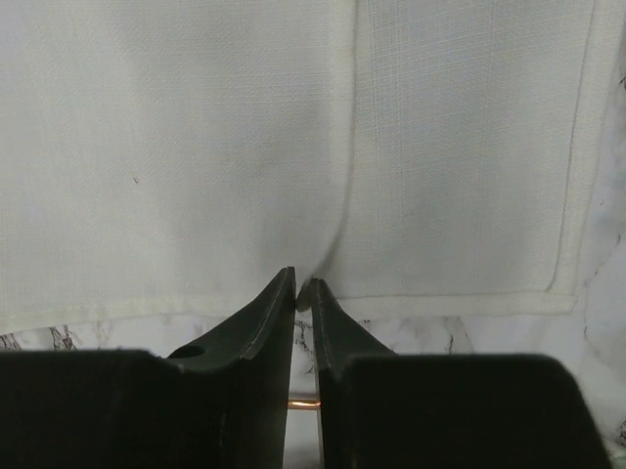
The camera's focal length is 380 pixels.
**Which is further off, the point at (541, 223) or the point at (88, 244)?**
point at (88, 244)

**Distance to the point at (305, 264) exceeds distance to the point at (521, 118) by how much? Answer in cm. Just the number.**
3

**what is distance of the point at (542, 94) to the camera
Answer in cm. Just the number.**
13

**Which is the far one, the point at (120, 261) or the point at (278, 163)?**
point at (120, 261)

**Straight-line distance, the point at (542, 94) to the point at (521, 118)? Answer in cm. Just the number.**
1

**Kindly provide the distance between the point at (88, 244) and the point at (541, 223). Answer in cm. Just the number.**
19

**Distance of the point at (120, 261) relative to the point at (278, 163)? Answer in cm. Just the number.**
9

